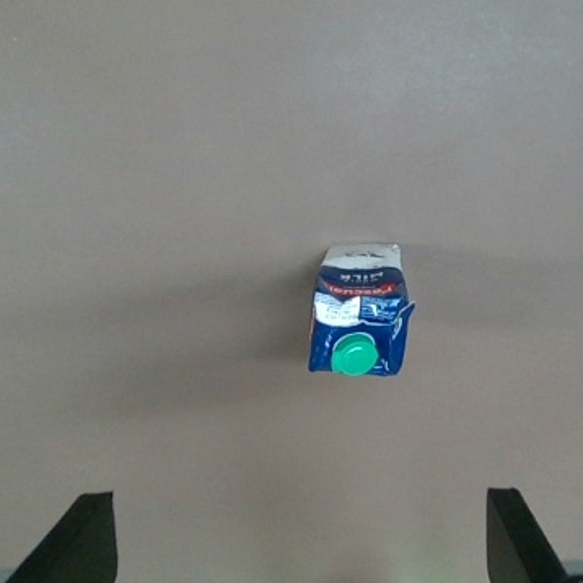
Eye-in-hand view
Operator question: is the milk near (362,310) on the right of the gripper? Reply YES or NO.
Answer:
YES
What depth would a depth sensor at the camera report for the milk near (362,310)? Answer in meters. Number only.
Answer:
0.457
